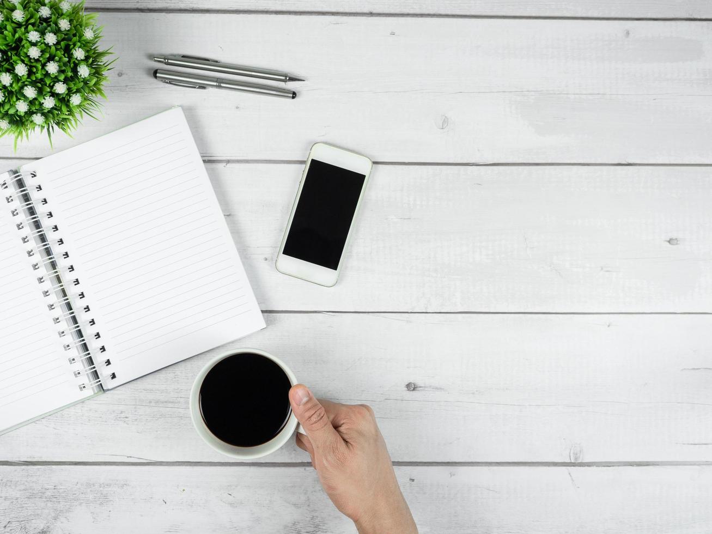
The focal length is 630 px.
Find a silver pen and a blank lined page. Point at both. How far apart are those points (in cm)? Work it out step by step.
Silver pen: at (223, 67), depth ≈ 57.5 cm
Blank lined page: at (150, 246), depth ≈ 57.2 cm
Gap in the image plane ≈ 17.5 cm
Depth gap = 57.5 - 57.2 = 0.3 cm
Distance = sqrt(gap in the image plane^2 + depth gap^2) = sqrt(17.5^2 + 0.3^2) = 17.5 cm
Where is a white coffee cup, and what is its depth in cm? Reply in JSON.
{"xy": [234, 448], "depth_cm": 52.8}
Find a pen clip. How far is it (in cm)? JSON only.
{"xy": [183, 85], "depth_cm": 57.6}
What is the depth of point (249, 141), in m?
0.585
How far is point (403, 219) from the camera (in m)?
0.592
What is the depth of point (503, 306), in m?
0.596
